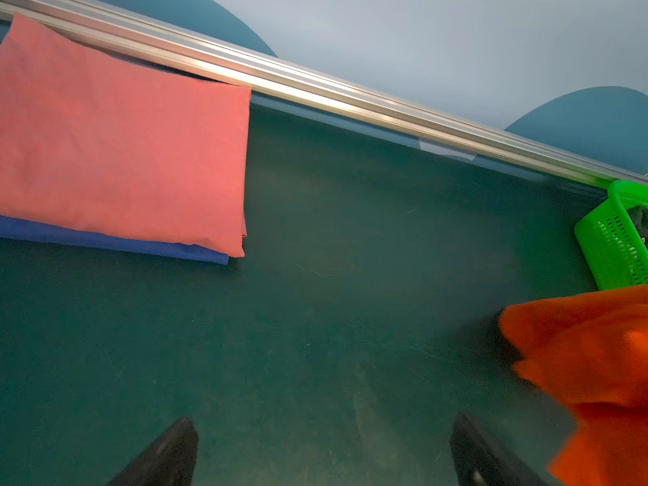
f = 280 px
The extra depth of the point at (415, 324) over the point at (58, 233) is 11.0 cm.
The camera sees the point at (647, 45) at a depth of 40.5 cm.
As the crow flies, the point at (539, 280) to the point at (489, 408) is 24.4 cm.
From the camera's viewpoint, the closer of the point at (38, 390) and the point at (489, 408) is the point at (38, 390).
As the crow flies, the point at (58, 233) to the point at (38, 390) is 12.9 cm.
